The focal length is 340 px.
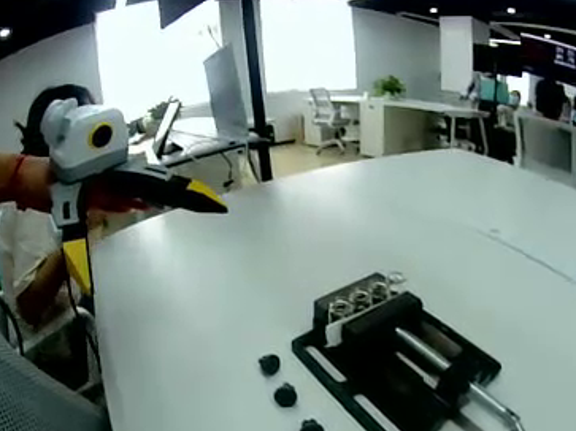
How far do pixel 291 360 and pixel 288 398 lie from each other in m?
0.050

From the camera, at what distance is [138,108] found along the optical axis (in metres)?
3.994

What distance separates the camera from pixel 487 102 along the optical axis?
3.423m

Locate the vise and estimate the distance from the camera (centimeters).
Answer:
[394, 360], 24.4 centimeters

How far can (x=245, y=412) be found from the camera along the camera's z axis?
23.4 centimetres

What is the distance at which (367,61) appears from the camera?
5038 mm

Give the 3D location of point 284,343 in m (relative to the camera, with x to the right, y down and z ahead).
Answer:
(-0.004, 0.122, 0.307)

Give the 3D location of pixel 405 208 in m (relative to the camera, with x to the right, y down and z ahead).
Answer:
(0.214, -0.019, 0.597)

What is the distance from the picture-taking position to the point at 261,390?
25.4 centimetres

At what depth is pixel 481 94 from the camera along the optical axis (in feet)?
11.256

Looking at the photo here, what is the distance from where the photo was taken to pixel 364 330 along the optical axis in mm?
254

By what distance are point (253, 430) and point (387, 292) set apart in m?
0.169

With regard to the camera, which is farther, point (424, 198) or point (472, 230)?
point (424, 198)

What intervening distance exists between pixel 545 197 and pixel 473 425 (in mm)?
729

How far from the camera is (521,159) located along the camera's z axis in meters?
1.784

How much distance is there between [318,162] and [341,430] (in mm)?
3814

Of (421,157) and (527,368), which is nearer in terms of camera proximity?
(527,368)

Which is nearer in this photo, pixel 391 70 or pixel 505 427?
pixel 505 427
